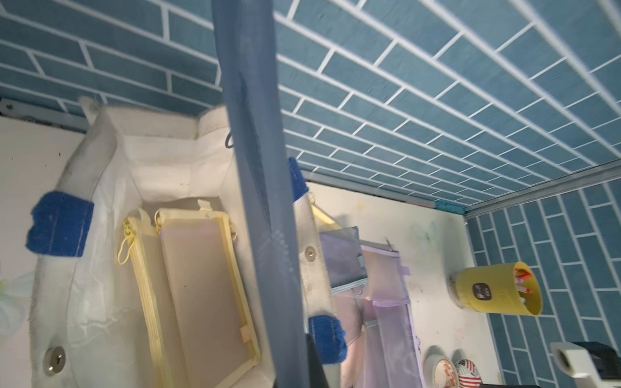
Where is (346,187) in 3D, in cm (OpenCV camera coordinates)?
(9.1, -1.3, 58.0)

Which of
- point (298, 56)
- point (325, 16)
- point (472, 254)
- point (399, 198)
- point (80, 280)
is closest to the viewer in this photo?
point (80, 280)

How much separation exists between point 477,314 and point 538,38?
683 millimetres

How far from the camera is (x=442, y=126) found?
0.420 metres

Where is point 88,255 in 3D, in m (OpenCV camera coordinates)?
(-0.171, 0.044, 0.163)

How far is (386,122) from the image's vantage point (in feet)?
1.332

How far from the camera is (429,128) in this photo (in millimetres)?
424

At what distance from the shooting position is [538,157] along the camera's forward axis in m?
0.527

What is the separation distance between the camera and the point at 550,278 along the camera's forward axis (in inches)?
24.86

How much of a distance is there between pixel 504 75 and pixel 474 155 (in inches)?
8.55

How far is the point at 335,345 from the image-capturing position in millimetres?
196

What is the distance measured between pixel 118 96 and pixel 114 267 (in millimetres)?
265

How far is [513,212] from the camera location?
71.9 cm

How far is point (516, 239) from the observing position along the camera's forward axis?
70.2cm

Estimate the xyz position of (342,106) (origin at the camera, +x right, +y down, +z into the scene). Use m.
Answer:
(0.050, -0.130, 0.371)

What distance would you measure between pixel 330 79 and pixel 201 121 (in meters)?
0.197

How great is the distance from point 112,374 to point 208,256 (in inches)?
6.03

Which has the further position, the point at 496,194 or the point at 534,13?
the point at 496,194

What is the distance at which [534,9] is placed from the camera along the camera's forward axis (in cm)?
25.7

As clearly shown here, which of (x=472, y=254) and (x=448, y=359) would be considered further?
(x=472, y=254)

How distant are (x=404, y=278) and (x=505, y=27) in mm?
445

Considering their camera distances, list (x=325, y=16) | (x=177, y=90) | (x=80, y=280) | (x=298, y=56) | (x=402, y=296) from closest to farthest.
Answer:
(x=80, y=280) → (x=325, y=16) → (x=298, y=56) → (x=177, y=90) → (x=402, y=296)

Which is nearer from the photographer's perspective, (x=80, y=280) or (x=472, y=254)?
(x=80, y=280)
